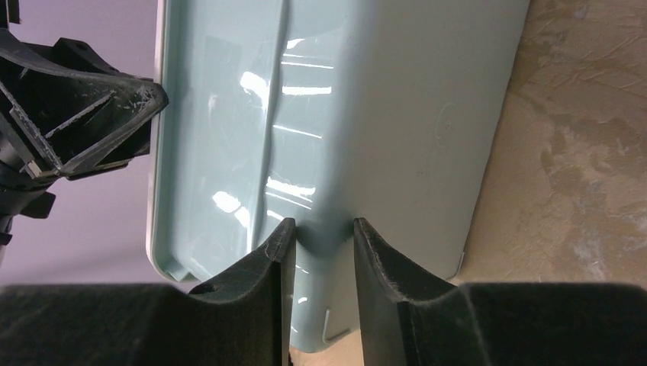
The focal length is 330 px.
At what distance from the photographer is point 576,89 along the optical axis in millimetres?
198

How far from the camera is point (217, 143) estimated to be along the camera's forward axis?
0.641 feet

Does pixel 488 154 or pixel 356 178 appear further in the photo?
pixel 488 154

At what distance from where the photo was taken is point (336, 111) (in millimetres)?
135

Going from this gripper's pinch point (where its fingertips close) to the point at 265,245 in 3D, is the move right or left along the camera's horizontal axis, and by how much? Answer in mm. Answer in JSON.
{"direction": "left", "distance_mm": 19}

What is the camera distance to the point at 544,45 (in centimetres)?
21.5

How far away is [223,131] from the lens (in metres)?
0.191

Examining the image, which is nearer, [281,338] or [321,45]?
[281,338]

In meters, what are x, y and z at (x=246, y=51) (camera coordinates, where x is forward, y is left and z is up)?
(0.173, 0.044, 0.072)

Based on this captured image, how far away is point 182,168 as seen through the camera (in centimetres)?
22.5

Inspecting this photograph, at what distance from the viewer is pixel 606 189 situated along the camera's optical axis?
0.182 metres

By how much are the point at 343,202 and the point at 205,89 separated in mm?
119

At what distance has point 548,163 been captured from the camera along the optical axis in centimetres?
21.0

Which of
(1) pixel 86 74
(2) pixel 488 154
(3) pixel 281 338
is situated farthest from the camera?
(2) pixel 488 154

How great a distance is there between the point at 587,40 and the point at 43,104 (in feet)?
1.101

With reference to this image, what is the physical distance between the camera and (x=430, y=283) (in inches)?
3.03

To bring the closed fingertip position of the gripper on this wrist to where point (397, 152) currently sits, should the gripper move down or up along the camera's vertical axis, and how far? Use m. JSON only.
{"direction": "up", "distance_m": 0.033}

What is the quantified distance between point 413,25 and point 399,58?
0.052 ft

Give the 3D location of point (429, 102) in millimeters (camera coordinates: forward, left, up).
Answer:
(172, -52, 45)

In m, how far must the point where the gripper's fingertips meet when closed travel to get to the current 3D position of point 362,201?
0.019

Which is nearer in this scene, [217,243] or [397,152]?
[397,152]

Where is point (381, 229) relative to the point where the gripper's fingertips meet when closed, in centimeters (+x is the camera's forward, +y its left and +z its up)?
(2.0, -2.8, -0.6)

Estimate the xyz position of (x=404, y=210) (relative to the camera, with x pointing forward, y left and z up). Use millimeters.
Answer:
(182, -41, -12)

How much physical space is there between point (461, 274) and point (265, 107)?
206 mm

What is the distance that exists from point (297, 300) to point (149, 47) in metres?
0.584

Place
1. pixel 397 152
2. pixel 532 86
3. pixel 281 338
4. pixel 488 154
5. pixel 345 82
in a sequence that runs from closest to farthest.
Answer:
1. pixel 281 338
2. pixel 345 82
3. pixel 397 152
4. pixel 532 86
5. pixel 488 154

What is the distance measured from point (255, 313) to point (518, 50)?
25.5 centimetres
